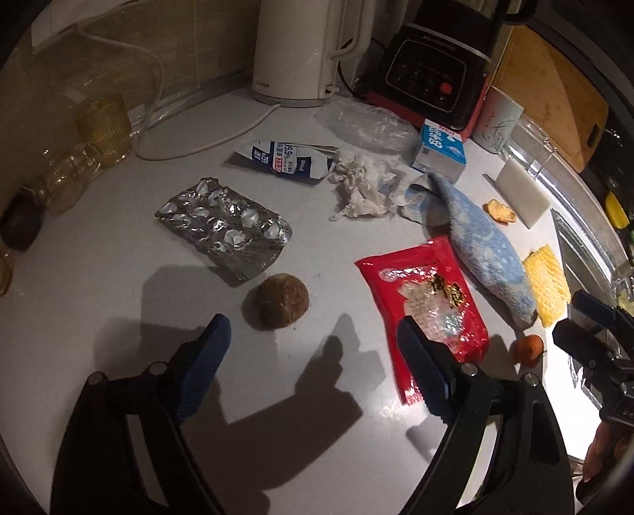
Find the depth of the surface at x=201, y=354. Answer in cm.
Its depth is about 8.2 cm.
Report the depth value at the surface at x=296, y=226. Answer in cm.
Depth: 20.4 cm.
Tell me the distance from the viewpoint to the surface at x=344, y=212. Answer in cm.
Estimated at 21.1 cm.
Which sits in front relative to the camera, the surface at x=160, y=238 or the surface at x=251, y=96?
That's the surface at x=160, y=238.
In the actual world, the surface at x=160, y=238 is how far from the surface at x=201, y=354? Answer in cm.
Around 14.3 cm.
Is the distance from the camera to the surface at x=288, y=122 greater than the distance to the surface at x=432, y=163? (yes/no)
yes
